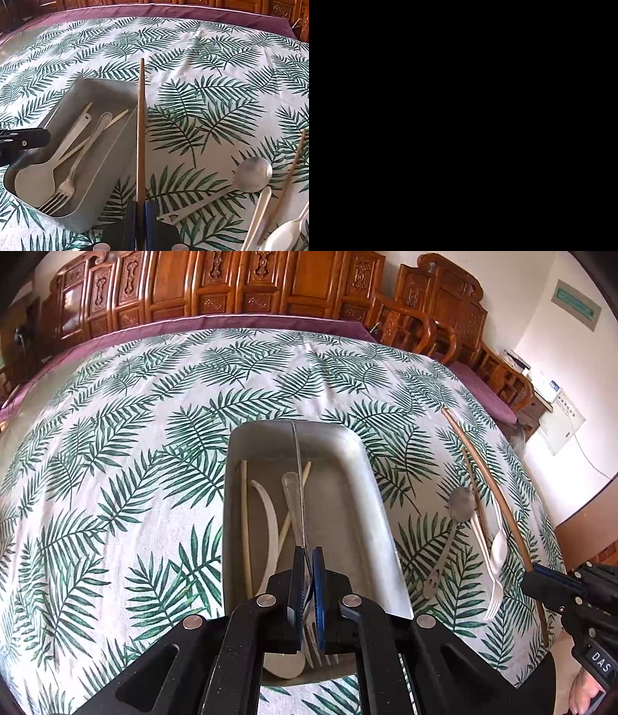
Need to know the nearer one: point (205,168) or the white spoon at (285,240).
Closer: the white spoon at (285,240)
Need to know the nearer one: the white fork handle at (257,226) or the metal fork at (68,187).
Closer: the white fork handle
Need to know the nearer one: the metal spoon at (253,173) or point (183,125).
Closer: the metal spoon at (253,173)
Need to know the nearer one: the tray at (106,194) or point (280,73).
Closer: the tray at (106,194)
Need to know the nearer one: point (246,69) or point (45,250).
Closer: point (45,250)
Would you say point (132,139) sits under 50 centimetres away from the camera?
Yes.
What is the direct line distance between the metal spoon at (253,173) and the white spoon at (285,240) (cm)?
Around 8.8 centimetres.
